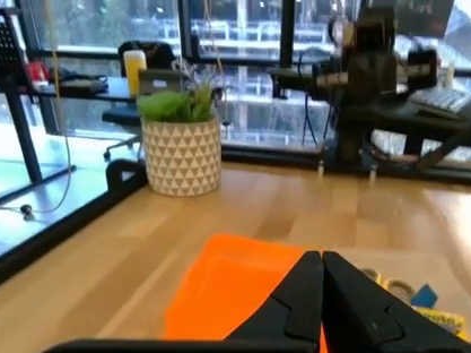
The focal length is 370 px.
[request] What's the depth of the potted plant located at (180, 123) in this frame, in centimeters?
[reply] Around 58.1 centimeters
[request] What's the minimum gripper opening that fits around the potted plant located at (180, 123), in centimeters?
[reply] Around 12.5 centimeters
